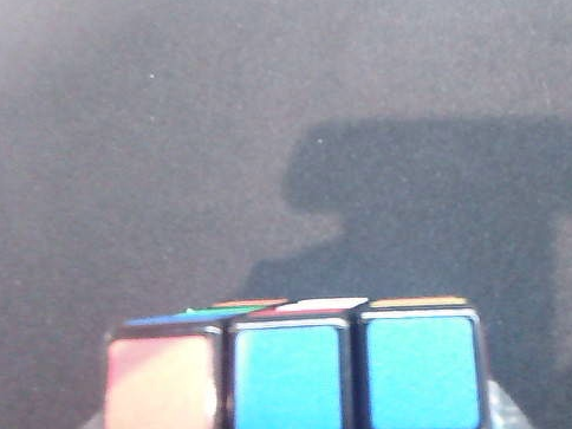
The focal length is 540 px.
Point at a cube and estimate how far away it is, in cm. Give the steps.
Position in the image: (422, 364)
Edge pixels: (360, 374), (484, 368)
Apparent size = √((484 - 360)² + (374 - 368)²) = 124 px
True size ≈ 1.9 cm
Depth = focal length · true size / apparent size = 540 · 1.9 / 124 = 8.3 cm
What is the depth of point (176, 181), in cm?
15.8
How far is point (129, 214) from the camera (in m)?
0.16
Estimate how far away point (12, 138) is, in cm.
17.2
